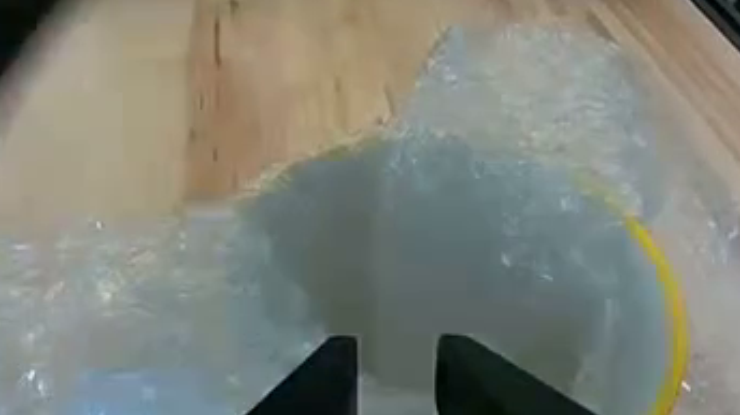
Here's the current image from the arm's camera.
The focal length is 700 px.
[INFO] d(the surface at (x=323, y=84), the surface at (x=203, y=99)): 6.1 cm
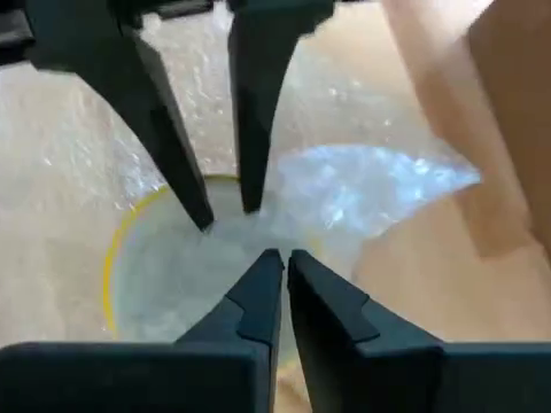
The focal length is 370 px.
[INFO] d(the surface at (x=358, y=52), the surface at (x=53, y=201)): 22.9 cm
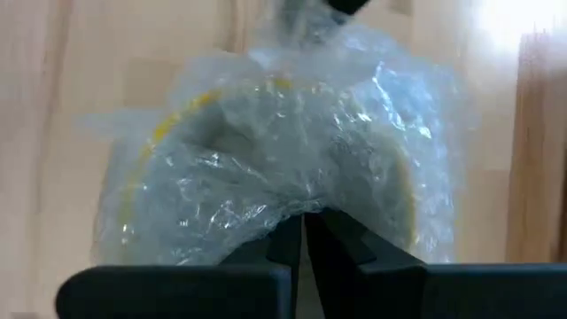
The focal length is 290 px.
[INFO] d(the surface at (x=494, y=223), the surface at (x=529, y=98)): 9.1 cm
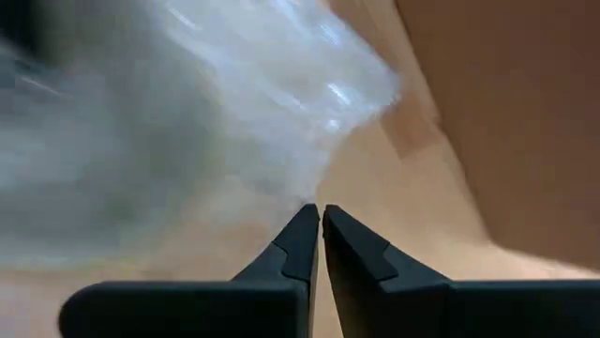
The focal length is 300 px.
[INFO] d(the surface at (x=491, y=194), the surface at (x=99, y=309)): 23.0 cm
